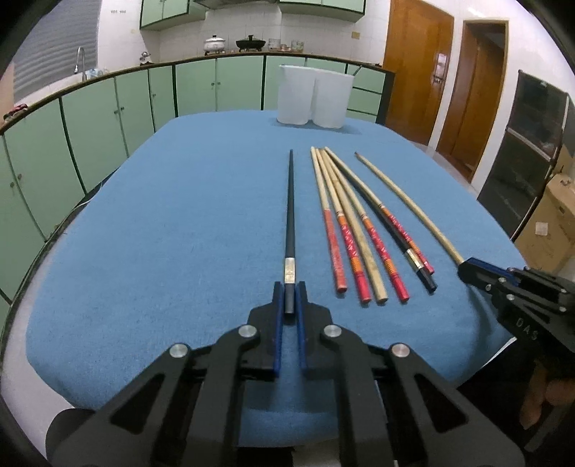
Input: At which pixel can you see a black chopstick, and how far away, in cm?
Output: (291, 208), 19.2 cm
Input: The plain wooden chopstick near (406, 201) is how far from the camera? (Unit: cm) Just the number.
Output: 22.5
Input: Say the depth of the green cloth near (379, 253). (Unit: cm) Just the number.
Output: no green cloth visible
